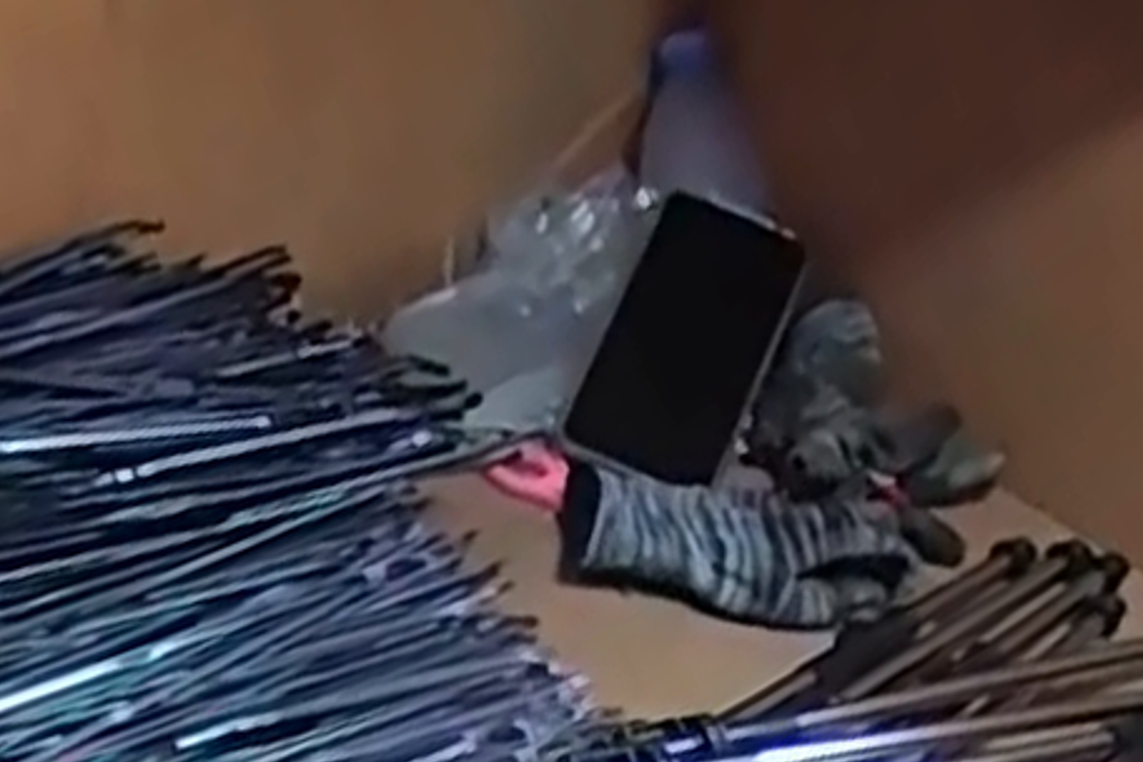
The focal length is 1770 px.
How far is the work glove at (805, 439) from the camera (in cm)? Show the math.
Edges: (560, 571), (883, 367)
Real span: about 16.4 cm
Apparent span = sqrt((883 - 560)^2 + (571 - 367)^2) = 382 px
Distance from the camera = focal length * real span / apparent span = 1770 * 16.4 / 382 = 76.0 cm
